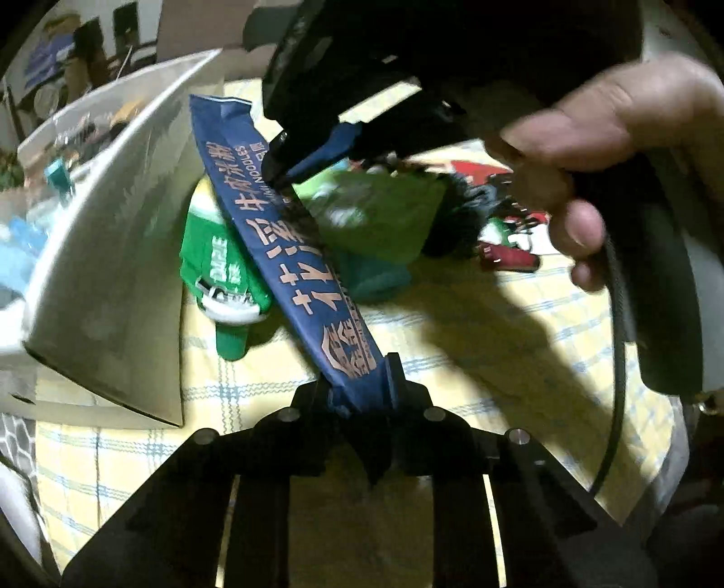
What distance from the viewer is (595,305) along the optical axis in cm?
19.5

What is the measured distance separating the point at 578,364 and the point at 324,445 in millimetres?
195

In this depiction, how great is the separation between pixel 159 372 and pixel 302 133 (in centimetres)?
11.8

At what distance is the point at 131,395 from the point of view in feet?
0.239

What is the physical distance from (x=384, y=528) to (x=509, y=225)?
0.803 feet

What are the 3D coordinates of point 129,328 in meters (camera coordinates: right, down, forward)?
(-0.090, 0.014, 0.081)

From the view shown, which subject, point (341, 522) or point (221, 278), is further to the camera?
point (221, 278)

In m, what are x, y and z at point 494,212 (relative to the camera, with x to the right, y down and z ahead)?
(0.120, -0.071, 0.221)

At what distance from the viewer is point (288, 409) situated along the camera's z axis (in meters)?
0.081

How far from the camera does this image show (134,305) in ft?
0.286

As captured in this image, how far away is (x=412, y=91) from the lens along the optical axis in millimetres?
462

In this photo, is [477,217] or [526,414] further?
[477,217]

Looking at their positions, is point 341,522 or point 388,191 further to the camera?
point 388,191

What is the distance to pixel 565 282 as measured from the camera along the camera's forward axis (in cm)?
20.4

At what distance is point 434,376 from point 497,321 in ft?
0.207

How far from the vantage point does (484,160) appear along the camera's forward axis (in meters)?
0.304

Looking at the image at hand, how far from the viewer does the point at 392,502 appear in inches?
4.05
